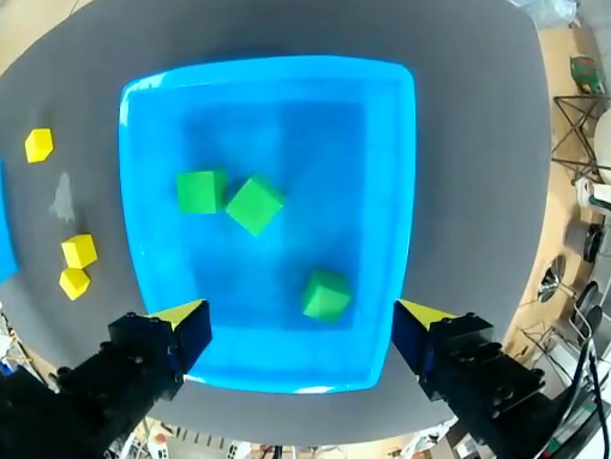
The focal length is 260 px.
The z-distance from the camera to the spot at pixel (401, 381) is 27.1 centimetres.
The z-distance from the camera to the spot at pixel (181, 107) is 15.9 centimetres.
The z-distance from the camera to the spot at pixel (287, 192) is 19.4 centimetres.
